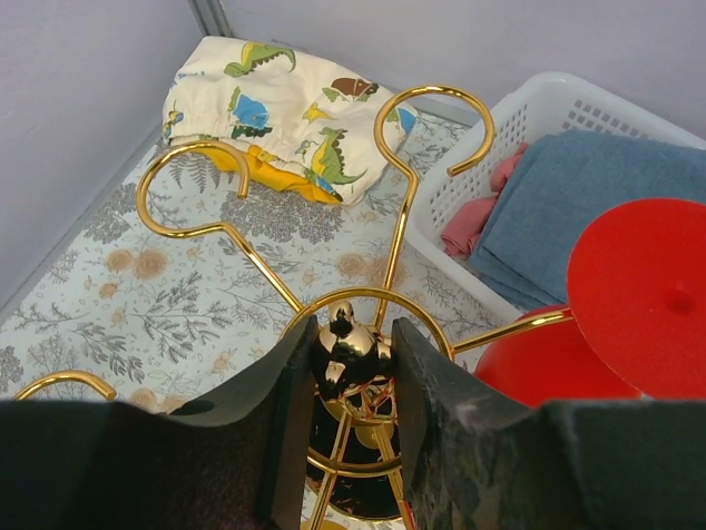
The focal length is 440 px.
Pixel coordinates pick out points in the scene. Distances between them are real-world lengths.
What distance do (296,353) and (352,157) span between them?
0.41m

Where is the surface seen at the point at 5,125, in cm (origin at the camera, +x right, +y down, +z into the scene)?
(-37.9, -15.2, 47.6)

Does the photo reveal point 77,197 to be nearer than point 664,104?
No

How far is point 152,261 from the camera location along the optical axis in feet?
1.70

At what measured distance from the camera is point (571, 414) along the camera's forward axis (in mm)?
33

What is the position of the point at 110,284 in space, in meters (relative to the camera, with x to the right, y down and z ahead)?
(-0.284, 0.023, 0.510)

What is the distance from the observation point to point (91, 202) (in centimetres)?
58.4

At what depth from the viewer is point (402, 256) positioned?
49.6 cm

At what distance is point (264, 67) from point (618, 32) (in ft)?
1.32

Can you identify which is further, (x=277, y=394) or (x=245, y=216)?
(x=245, y=216)

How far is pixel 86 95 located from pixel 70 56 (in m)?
0.05

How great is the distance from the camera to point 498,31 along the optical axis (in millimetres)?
472

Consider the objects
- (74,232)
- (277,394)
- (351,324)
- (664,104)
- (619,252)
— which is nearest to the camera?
(277,394)

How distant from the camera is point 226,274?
1.652ft

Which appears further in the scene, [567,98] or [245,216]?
[245,216]

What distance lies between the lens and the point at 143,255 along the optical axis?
1.716ft

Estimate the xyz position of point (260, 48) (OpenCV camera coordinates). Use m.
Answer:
(-0.123, -0.285, 0.576)

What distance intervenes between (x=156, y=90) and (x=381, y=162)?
37.5cm

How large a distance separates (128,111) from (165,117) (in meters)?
0.09

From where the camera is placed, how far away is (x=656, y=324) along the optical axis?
0.14 meters

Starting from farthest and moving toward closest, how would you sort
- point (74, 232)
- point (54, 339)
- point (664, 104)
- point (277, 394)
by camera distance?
point (74, 232)
point (54, 339)
point (664, 104)
point (277, 394)

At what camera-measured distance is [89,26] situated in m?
0.52

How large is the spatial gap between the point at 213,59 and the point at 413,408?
1.974 ft
